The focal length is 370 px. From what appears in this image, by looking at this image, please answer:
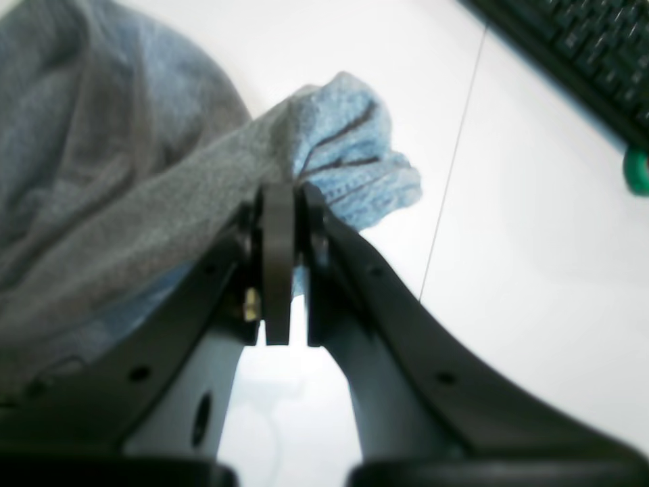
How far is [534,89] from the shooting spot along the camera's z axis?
1.167 ft

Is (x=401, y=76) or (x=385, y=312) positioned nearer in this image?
(x=385, y=312)

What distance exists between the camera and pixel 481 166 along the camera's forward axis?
1.106ft

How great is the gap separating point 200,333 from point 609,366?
42.3cm

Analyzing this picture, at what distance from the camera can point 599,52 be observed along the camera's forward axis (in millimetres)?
344

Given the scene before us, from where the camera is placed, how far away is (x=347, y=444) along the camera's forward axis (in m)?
0.293

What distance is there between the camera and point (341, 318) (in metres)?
0.086

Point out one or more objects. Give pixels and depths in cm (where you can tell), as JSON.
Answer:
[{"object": "t-shirt", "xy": [81, 203]}, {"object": "green tape roll", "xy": [642, 173], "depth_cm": 36.5}]

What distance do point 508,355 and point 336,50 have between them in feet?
0.976

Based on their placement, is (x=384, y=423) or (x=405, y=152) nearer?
(x=384, y=423)

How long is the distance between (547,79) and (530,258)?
0.547 feet

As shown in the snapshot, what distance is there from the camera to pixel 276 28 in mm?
296

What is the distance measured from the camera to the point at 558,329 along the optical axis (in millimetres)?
350

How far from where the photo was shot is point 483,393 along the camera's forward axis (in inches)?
2.18

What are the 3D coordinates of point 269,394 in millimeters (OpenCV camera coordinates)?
(-42, 114, 278)

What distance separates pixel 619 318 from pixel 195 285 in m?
0.424

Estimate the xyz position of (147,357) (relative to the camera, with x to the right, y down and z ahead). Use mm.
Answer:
(-29, 19, 59)
